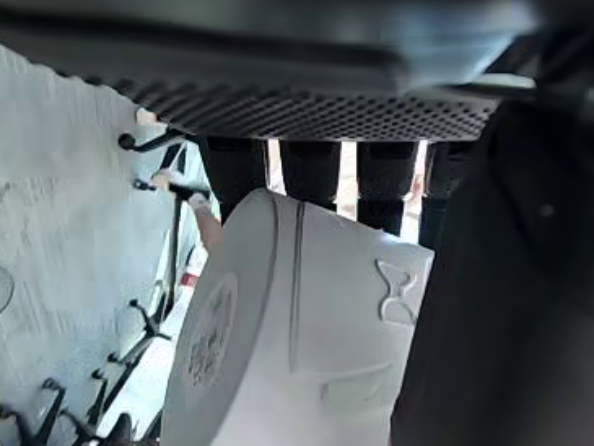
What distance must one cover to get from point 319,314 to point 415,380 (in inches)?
1.33

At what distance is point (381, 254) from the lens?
0.106 metres

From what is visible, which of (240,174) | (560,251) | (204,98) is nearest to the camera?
(560,251)

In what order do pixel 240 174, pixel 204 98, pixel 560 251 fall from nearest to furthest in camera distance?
pixel 560 251 < pixel 204 98 < pixel 240 174

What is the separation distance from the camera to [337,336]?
0.302 feet

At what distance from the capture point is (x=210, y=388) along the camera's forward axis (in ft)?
0.324

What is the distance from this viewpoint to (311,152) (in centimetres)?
12.8

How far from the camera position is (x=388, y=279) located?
0.102m

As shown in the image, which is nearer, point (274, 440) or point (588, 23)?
point (588, 23)

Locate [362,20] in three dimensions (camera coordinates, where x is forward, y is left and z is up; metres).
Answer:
(0.047, -0.006, 0.019)

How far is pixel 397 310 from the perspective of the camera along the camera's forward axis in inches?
3.90

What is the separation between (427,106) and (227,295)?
0.193ft

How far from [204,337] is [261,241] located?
0.096 feet

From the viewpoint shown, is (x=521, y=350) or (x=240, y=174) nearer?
(x=521, y=350)

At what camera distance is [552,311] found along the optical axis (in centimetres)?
4.2

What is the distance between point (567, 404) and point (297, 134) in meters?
0.069

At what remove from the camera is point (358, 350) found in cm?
9.2

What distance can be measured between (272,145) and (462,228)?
0.312 ft

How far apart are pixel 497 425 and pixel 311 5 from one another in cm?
4.5

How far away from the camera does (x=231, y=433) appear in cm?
8.8

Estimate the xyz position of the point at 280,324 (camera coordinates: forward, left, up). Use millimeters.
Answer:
(89, 3, -19)

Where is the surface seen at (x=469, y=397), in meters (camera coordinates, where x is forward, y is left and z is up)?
(0.049, -0.019, -0.019)

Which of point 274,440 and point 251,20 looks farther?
point 274,440
